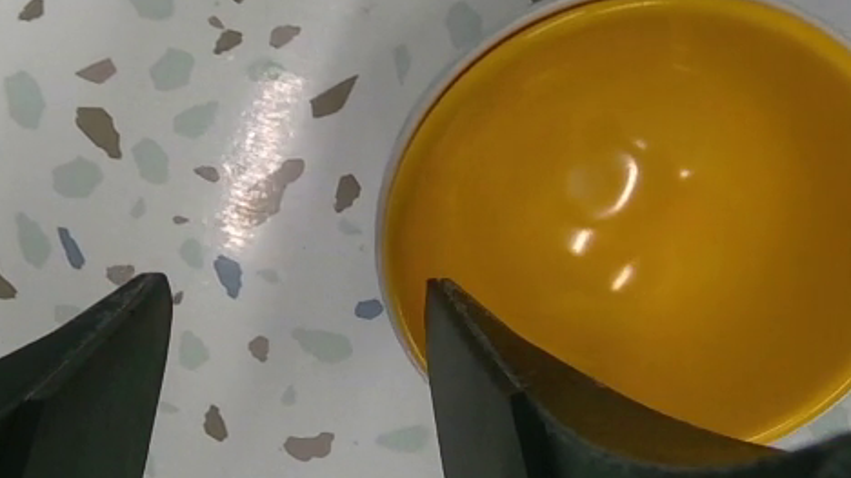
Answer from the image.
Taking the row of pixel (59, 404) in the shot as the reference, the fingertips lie above it.
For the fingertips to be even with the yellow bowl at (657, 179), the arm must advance 4.1 cm.
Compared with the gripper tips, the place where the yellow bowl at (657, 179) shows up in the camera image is higher.
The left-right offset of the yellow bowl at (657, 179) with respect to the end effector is 9.2 cm right.
